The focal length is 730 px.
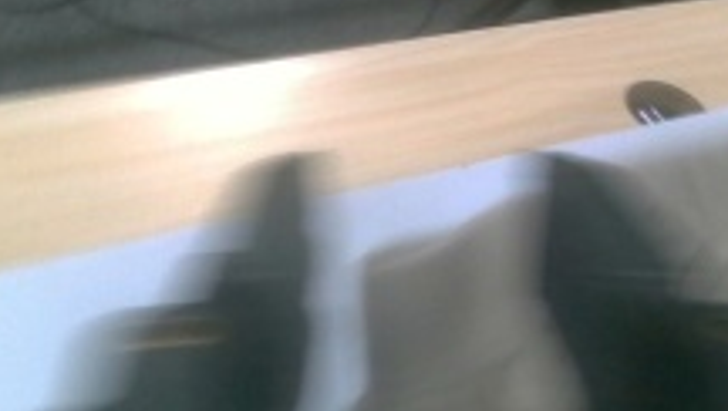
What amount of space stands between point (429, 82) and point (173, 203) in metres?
0.15

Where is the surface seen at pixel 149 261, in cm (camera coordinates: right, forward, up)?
(-7.4, 25.2, -1.9)

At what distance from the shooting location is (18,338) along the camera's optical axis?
22.5cm

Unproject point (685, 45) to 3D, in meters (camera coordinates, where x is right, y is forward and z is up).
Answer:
(0.197, 0.445, 0.098)

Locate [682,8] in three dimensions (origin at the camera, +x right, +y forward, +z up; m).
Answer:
(0.207, 0.472, 0.129)

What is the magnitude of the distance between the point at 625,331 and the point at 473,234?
0.682 ft

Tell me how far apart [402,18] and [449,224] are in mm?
1304

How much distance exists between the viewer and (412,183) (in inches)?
11.74

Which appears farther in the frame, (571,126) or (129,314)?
(571,126)

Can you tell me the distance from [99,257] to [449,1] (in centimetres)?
145.4

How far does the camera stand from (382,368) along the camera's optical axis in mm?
243

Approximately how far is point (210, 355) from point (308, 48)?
1.38 metres

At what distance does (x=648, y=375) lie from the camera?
7.2cm

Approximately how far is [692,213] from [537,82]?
11.4 centimetres

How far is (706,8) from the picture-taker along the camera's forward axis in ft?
1.57

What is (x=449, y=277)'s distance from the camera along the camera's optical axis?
0.27 metres

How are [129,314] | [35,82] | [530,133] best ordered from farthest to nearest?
[35,82], [530,133], [129,314]

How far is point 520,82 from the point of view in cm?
39.1

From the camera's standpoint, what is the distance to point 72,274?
24.2cm

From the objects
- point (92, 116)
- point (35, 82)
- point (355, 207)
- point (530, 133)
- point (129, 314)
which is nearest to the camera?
point (129, 314)

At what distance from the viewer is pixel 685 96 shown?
41.1 centimetres

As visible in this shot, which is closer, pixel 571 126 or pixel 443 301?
pixel 443 301

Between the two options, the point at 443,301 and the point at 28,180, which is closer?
the point at 443,301
